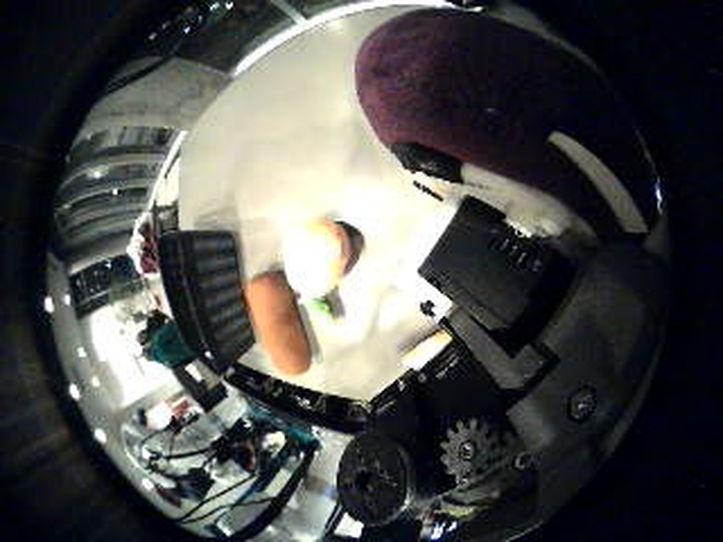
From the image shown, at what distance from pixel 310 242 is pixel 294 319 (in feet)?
0.545

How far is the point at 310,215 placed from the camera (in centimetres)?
26.7

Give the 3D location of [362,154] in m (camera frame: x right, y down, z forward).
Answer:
(0.006, -0.162, 0.219)

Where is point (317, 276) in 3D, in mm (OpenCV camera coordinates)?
(-47, 12, 195)

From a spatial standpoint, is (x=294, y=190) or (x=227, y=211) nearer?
(x=294, y=190)

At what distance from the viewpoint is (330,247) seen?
0.190m

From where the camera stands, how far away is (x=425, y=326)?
244 millimetres

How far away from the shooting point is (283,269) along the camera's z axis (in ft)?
1.016

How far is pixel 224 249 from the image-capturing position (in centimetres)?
32.0

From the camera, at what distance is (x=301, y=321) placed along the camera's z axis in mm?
324

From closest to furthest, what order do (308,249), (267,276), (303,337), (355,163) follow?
(308,249), (355,163), (267,276), (303,337)

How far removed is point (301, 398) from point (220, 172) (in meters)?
0.652

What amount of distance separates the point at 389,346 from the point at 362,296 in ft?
0.329

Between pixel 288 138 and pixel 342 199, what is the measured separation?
167mm

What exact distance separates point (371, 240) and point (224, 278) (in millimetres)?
336

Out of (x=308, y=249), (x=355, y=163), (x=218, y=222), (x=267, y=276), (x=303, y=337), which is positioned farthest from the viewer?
(x=218, y=222)

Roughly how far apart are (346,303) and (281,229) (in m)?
0.179

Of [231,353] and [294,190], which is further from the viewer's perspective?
[231,353]

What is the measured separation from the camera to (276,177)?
0.272 m

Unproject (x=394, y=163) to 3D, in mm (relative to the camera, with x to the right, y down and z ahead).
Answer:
(50, -141, 209)

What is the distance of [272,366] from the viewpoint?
1.350ft

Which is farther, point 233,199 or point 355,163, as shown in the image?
point 233,199

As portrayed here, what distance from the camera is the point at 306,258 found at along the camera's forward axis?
0.188 metres
